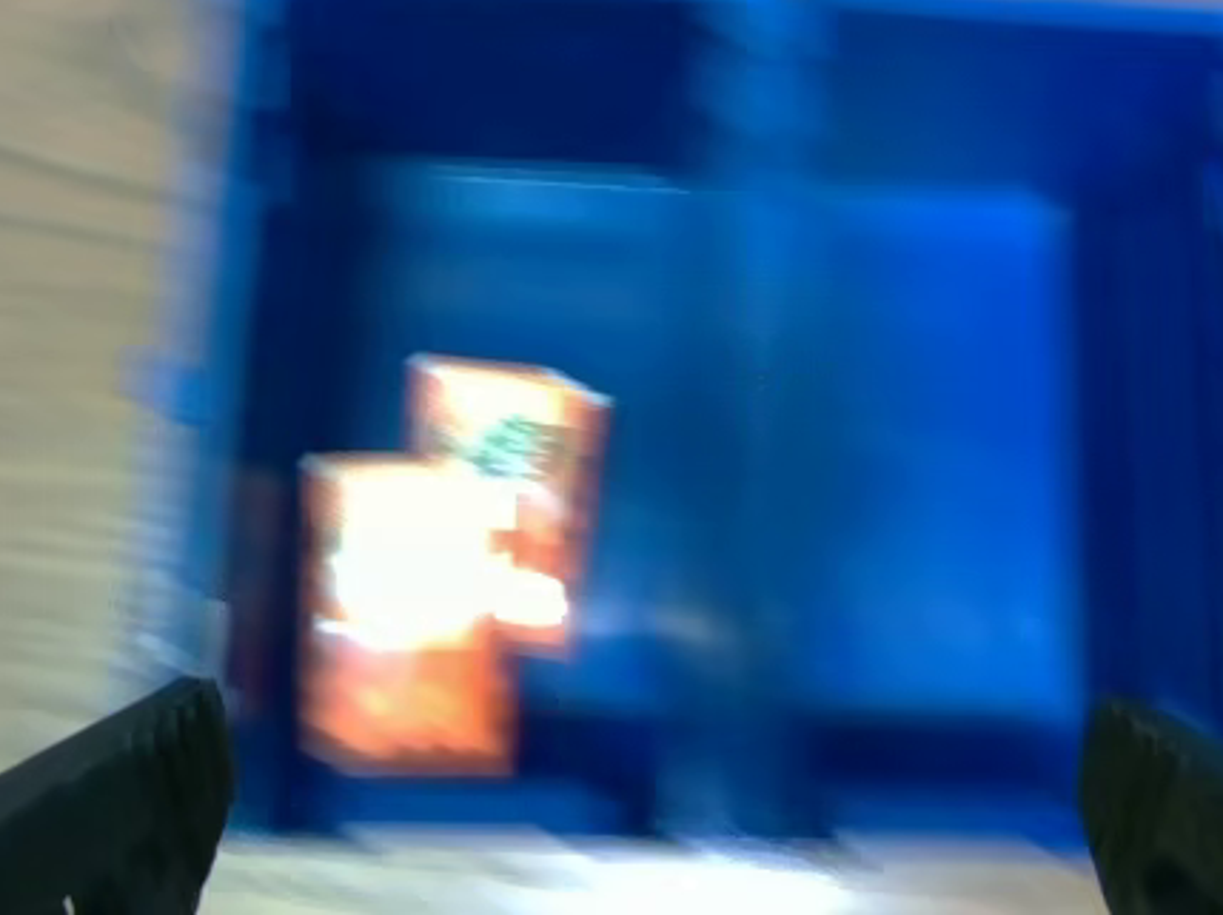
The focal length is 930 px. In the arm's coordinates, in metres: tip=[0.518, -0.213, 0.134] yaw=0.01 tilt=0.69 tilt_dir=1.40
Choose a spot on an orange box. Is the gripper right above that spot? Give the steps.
Orange box: at (406, 676)
Spot straight below the gripper: (592, 662)
Gap right in the picture ~ -0.040 m
Gap up in the picture ~ -0.003 m
Picture right, in the arm's axes = (cos(yaw), sin(yaw)) = (cos(0.01), sin(0.01)) = (1.000, 0.010)
Picture up, in the arm's axes = (-sin(yaw), cos(yaw)) = (-0.010, 1.000)
Move = gap right * picture right + gap up * picture up = -0.040 * (1.000, 0.010) + (-0.003) * (-0.010, 1.000) = (-0.040, -0.003) m
New position = tip + move = (0.518, -0.213) + (-0.040, -0.003) = (0.478, -0.216) m
Distance to move = sqrt((-0.040)**2 + (-0.003)**2) = 0.040 m
Lined up (within 0.02 m)? 0.040 >= 0.02, so no
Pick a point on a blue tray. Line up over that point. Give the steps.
Blue tray: at (1050, 289)
Spot straight below the gripper: (592, 662)
Gap right in the picture ~ 0.118 m
Gap up in the picture ~ 0.098 m
Picture right, in the arm's axes = (cos(yaw), sin(yaw)) = (cos(0.01), sin(0.01)) = (1.000, 0.010)
Picture up, in the arm's axes = (-sin(yaw), cos(yaw)) = (-0.010, 1.000)
Move = gap right * picture right + gap up * picture up = 0.118 * (1.000, 0.010) + 0.098 * (-0.010, 1.000) = (0.117, 0.099) m
New position = tip + move = (0.518, -0.213) + (0.117, 0.099) = (0.635, -0.114) m
Distance to move = sqrt(0.117**2 + 0.099**2) = 0.153 m
Lined up before moving (within 0.02 m)? 0.153 >= 0.02, so no
